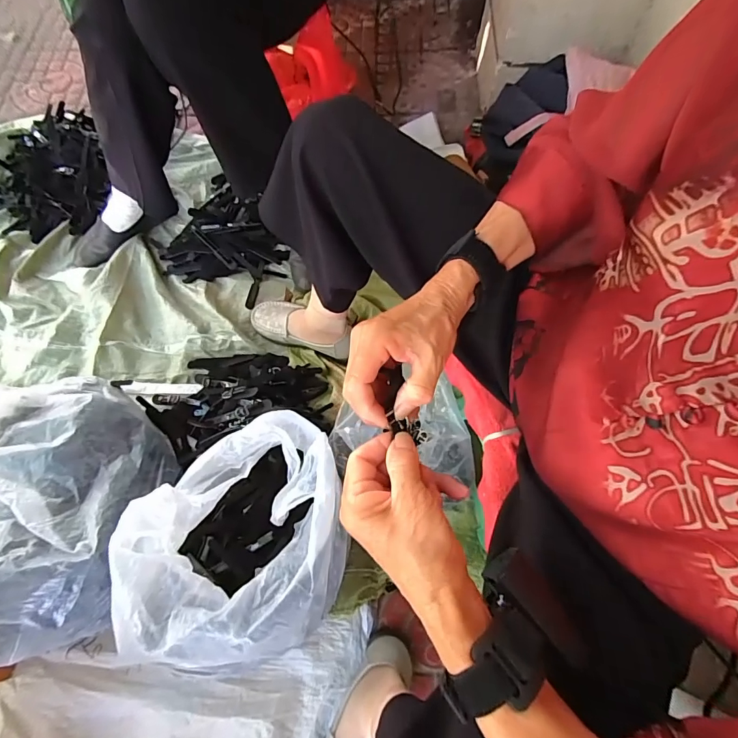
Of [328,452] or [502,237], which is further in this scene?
[328,452]

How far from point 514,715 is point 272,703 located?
19.07 inches

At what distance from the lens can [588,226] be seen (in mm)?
355

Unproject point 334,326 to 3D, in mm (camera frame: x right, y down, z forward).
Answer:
(-58, -71, 686)

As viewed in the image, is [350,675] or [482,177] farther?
[482,177]

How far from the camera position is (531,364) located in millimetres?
374

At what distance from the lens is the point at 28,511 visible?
0.52 meters

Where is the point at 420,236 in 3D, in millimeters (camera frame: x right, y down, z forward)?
(55, -146, 454)

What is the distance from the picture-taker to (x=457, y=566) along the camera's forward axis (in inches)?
9.88

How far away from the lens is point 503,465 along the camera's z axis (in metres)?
0.47

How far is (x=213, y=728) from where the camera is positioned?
0.54m

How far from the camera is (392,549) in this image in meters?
0.25

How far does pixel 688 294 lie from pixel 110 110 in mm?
763

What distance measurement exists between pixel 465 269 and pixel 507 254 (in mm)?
42

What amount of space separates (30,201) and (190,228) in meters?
0.36

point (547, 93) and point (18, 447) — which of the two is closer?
point (18, 447)

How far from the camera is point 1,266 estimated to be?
814 mm

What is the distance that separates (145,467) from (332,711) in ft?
1.41

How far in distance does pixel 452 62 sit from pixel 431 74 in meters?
0.07

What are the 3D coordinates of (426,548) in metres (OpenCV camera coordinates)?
(0.033, 0.106, 0.245)

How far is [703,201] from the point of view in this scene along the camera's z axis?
223mm

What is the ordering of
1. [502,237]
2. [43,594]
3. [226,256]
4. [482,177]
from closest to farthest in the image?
[502,237], [43,594], [482,177], [226,256]

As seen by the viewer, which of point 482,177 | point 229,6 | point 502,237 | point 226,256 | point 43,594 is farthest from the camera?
point 226,256
